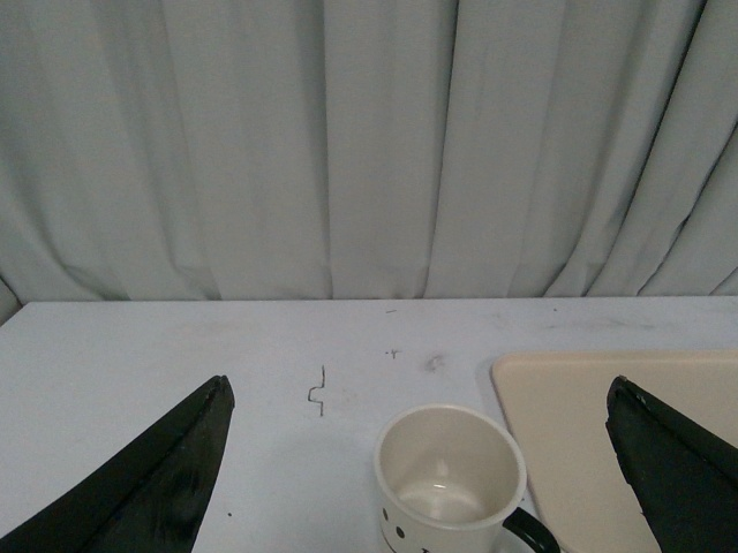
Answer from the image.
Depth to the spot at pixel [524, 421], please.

~42.4 cm

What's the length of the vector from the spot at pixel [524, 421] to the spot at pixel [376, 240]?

~24.7 cm

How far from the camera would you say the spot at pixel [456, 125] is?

~45.1 cm

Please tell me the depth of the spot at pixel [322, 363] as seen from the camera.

~49.6 cm

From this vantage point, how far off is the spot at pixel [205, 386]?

~9.2 cm

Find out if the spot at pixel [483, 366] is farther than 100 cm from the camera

no

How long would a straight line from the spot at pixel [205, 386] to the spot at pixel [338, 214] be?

~42.6 cm

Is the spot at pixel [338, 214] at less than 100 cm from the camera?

yes

